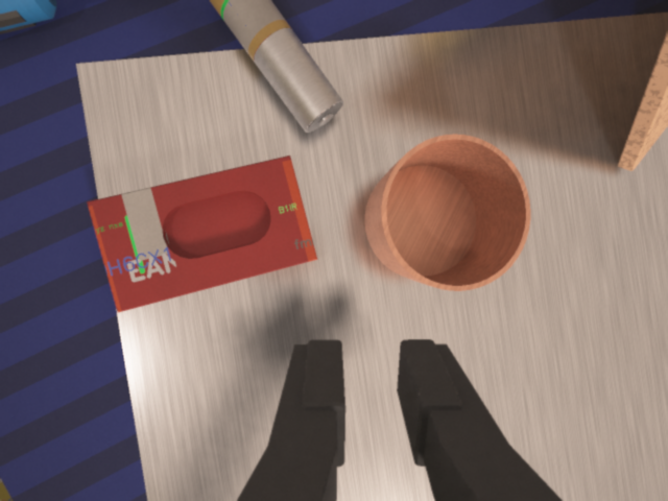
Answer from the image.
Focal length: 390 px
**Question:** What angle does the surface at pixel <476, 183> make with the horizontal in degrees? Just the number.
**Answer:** 87

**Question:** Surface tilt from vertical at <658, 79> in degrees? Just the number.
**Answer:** 0

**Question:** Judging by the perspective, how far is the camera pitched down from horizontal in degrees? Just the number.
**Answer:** 83

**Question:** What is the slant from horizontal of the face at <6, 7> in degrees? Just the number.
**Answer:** 56

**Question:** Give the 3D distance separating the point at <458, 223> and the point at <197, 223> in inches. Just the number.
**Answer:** 4.1

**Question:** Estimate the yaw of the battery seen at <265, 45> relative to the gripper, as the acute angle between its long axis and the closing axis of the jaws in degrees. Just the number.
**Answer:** 53

